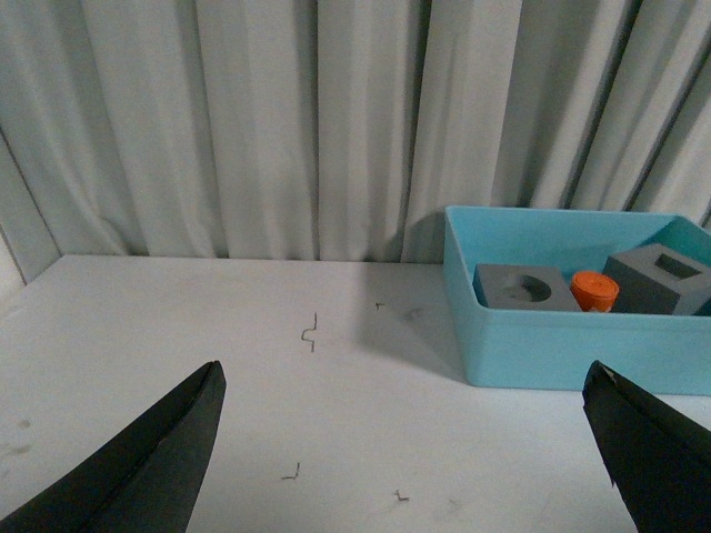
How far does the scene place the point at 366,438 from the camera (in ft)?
1.321

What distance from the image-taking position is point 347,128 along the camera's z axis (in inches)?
21.21

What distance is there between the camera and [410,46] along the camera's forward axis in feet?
1.647

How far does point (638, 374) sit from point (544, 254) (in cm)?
22.5

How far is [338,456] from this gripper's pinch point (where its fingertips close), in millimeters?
317

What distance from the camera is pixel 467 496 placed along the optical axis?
1.163 ft

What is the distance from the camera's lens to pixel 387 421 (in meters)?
0.418

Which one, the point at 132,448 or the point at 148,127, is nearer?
the point at 132,448

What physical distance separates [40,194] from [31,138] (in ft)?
0.278

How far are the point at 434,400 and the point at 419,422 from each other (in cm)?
3.3

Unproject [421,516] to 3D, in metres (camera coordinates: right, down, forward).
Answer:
(0.051, 0.188, 0.340)

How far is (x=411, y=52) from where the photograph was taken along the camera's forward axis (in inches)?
19.95

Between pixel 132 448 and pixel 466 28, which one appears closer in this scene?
pixel 132 448

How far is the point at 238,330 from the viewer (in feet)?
1.733

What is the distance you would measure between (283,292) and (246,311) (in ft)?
0.192

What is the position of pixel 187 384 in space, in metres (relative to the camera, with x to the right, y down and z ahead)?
(-0.033, 0.022, 0.088)

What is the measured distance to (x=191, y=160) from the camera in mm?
579

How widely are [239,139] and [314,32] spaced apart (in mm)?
154

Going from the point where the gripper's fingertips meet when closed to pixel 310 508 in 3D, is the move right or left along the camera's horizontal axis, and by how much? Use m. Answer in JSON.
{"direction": "left", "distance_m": 0.044}

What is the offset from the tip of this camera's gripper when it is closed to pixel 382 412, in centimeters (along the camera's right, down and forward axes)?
(1.8, 11.3, 32.6)

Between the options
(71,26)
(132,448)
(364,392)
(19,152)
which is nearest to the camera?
(132,448)

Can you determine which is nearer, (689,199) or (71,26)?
(71,26)

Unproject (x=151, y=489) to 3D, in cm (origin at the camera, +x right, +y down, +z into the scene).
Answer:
(-3.3, 3.5, 7.1)

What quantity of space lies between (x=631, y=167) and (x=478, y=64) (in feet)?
0.810

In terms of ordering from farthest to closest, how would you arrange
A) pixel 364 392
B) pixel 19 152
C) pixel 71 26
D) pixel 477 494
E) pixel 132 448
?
1. pixel 19 152
2. pixel 71 26
3. pixel 364 392
4. pixel 477 494
5. pixel 132 448

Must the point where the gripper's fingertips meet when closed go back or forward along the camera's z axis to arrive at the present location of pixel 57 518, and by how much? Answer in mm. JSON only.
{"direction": "back", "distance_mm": 43}

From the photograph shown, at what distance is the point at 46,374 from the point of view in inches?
18.24
